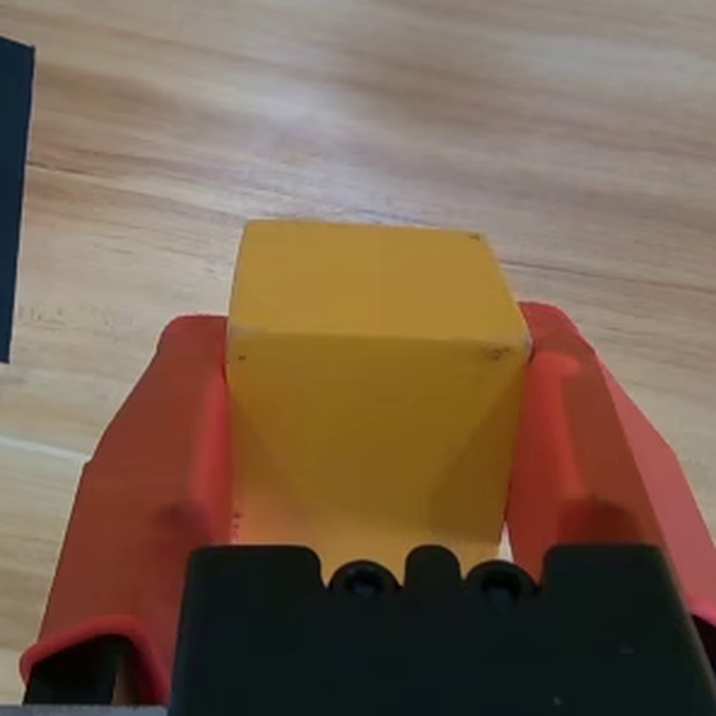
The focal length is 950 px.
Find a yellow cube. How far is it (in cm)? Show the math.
Pixel: (377, 338)
Opposite edges: (232, 393), (518, 410)
Apparent span = √((518 - 232)² + (410 - 393)²) = 287 px
Physical span ≈ 3.9 cm
Distance = focal length × physical span / apparent span = 950 × 3.9 / 287 = 12.9 cm
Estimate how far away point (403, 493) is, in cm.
13.5
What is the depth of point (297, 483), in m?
0.134
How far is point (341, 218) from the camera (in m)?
0.277
